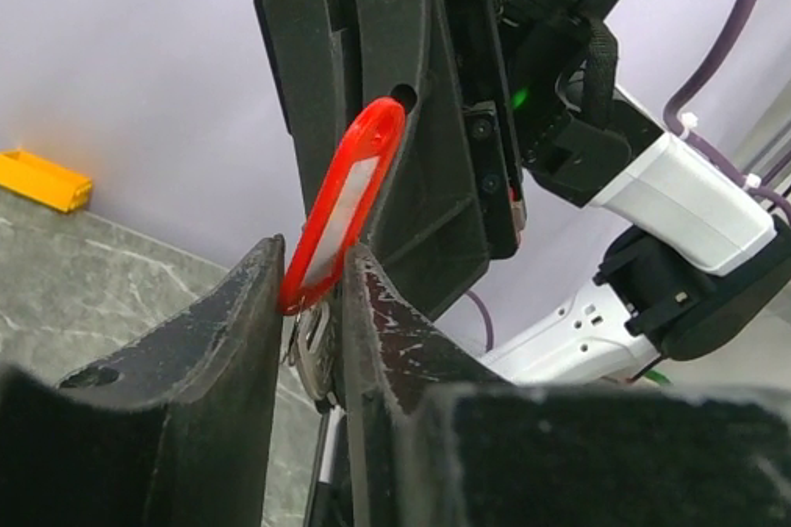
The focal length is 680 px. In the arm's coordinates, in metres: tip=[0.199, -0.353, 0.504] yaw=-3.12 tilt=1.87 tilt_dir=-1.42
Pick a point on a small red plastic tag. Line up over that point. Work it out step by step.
Small red plastic tag: at (307, 288)
Going straight down, the gripper lands at: (313, 253)
Error right in the picture ≈ 0.001 m
Error up in the picture ≈ -0.008 m
Picture right, in the arm's axes = (cos(yaw), sin(yaw)) = (cos(-3.12), sin(-3.12)) = (-1.000, -0.022)
Picture up, in the arm's axes = (-sin(yaw), cos(yaw)) = (0.022, -1.000)
Move = error right · picture right + error up · picture up = 0.001 · (-1.000, -0.022) + (-0.008) · (0.022, -1.000) = (-0.001, 0.008) m
Goal = tip + move = (0.199, -0.353) + (-0.001, 0.008) = (0.198, -0.345) m
Distance to move = √((-0.001)² + 0.008²) = 0.008 m
Lined up before moving (within 0.02 m)? 0.008 < 0.02, so yes
